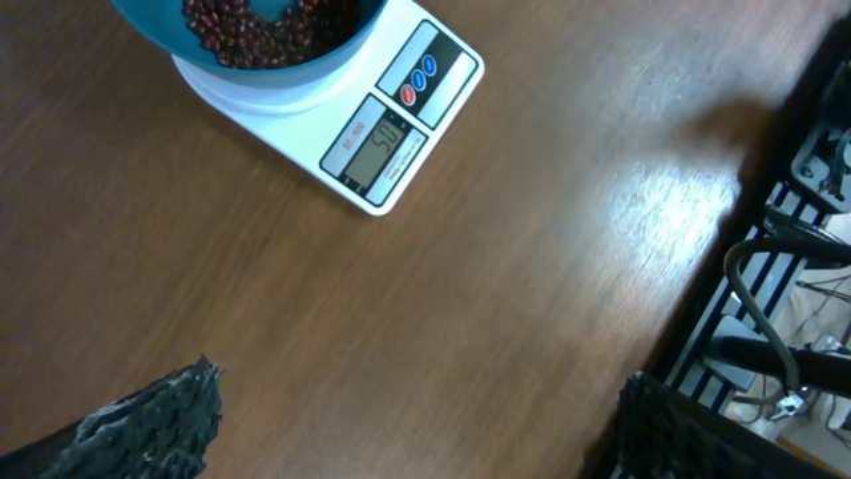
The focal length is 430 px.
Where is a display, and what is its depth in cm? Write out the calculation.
Pixel: (382, 141)
Edge pixels: (355, 181), (394, 126)
Size in pixels = sqrt((394 - 355)^2 + (181 - 126)^2) = 67 px
Actual size ≈ 5.1 cm
Distance from the camera = focal length * actual size / size in pixels = 430 * 5.1 / 67 = 32.7 cm
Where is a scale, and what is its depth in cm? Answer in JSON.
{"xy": [355, 124], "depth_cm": 31.9}
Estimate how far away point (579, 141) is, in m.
0.366
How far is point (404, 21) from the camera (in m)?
0.326
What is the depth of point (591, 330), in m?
0.360
